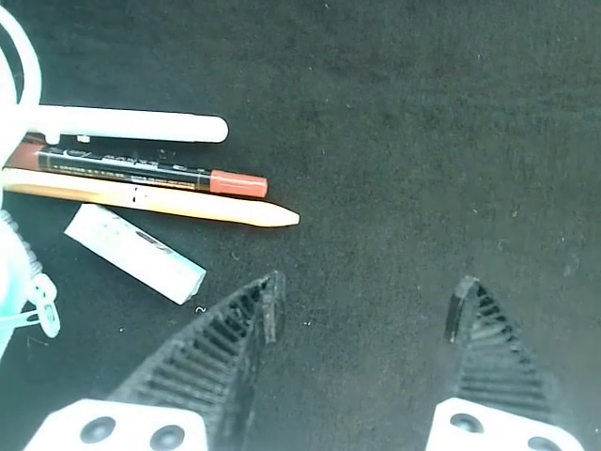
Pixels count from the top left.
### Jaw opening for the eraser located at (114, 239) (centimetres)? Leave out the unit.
1.9

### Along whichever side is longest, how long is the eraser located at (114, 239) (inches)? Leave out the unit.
2.5

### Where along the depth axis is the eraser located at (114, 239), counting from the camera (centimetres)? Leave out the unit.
19.2

